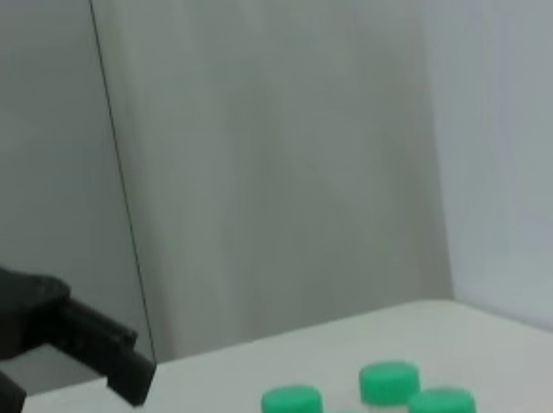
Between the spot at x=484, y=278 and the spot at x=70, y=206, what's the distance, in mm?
1293 mm
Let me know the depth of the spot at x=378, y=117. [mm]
1263 mm
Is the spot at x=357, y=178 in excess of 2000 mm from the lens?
No
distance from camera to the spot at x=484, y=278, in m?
0.925 m
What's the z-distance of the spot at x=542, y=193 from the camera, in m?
0.834 m
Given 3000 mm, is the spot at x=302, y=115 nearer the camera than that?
Yes
